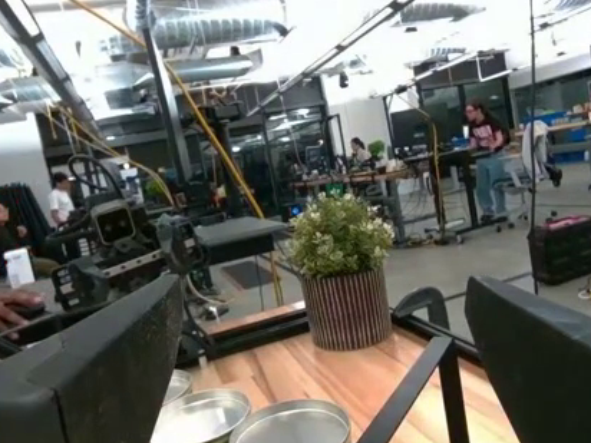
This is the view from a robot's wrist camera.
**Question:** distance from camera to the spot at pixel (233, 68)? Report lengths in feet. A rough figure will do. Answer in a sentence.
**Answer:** The distance from the camera to the spot at pixel (233, 68) is 16 feet.

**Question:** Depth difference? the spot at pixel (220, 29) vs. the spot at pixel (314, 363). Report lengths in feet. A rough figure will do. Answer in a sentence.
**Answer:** The additional distance from the camera to the spot at pixel (220, 29), beyond the spot at pixel (314, 363), is 12 feet.

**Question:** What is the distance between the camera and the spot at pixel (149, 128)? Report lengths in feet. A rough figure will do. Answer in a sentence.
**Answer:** From the look of it, the spot at pixel (149, 128) is 16 feet from the camera.

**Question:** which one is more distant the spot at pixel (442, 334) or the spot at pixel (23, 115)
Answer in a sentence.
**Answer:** Ranking the spot at pixel (442, 334) and the spot at pixel (23, 115) by depth, the farther comes out as the spot at pixel (23, 115).

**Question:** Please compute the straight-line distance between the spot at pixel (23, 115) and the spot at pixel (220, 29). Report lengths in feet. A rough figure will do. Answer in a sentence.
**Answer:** The Euclidean distance from the spot at pixel (23, 115) to the spot at pixel (220, 29) measures 7 feet.

